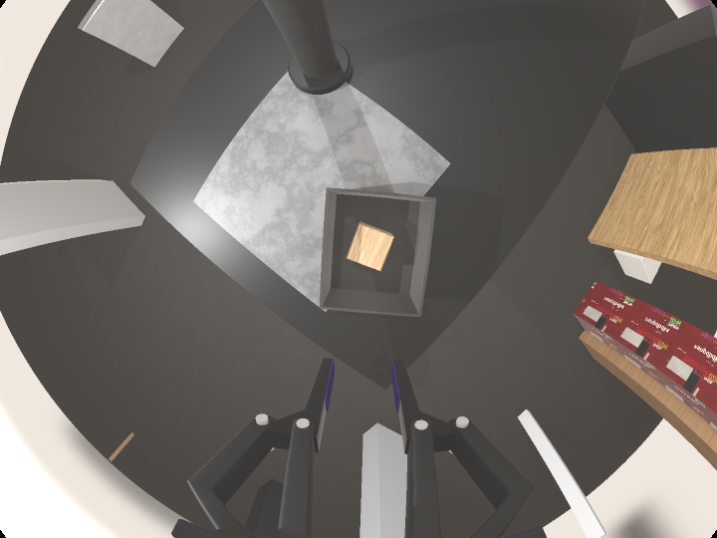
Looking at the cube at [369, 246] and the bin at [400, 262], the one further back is the bin.
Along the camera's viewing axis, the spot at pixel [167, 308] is 53.3 in out.
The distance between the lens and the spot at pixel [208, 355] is 55.5 in.
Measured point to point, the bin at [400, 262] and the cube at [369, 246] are 2.8 in apart.
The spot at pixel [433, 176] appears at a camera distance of 14.2 in.
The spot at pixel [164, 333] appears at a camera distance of 54.9 in.
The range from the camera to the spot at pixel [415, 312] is 12.9 in.
